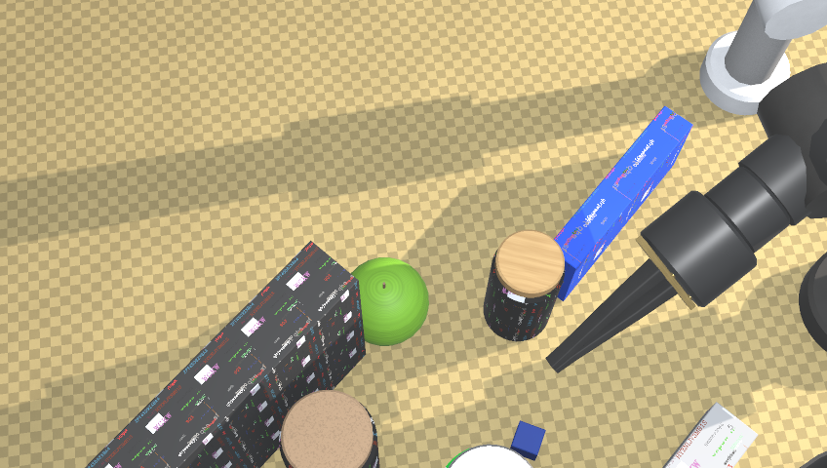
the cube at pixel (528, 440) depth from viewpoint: 1016mm.
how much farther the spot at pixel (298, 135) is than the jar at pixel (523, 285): 210mm.
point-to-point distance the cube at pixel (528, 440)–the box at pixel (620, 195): 245mm.
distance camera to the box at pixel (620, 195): 1045mm.
